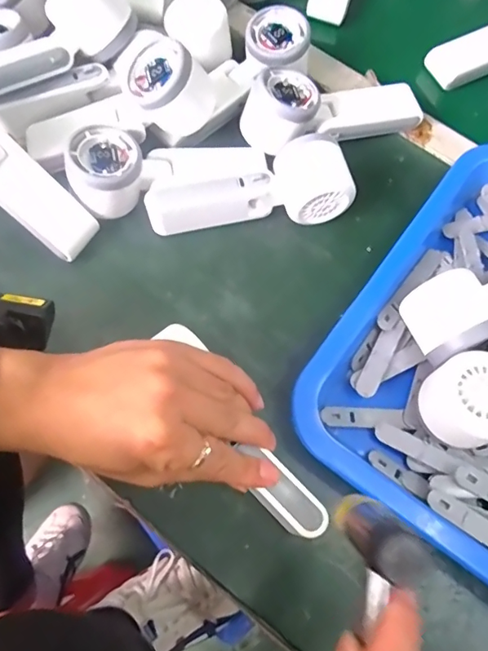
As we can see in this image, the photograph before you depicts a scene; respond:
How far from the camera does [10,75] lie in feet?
1.298

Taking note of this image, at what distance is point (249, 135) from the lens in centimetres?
42.9

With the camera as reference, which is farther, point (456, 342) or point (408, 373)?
point (408, 373)

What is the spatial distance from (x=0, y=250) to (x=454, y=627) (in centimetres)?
43.1

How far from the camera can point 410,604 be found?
0.220 metres

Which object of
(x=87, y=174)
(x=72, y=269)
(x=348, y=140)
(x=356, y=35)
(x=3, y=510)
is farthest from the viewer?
(x=3, y=510)

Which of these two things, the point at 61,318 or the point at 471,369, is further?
the point at 61,318

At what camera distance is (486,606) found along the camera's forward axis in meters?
0.327

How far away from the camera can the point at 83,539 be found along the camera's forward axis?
0.881 m

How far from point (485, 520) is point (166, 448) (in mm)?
214

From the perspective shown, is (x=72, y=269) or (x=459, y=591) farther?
(x=72, y=269)

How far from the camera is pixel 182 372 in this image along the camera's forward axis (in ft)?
0.865

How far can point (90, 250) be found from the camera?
0.415m

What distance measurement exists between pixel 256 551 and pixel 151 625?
11.35 inches

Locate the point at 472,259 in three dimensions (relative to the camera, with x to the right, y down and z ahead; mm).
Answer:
(188, -54, 403)

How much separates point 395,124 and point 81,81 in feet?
0.934

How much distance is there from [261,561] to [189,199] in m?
0.267

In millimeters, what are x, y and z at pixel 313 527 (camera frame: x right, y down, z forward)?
(43, 123, 299)

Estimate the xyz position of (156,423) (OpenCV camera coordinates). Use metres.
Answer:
(-0.044, 0.050, 0.247)

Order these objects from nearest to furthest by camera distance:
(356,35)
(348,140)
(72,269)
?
(72,269) → (348,140) → (356,35)

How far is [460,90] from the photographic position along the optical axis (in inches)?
20.56

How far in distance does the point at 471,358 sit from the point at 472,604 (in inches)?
6.48

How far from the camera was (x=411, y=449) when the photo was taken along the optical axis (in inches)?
13.74
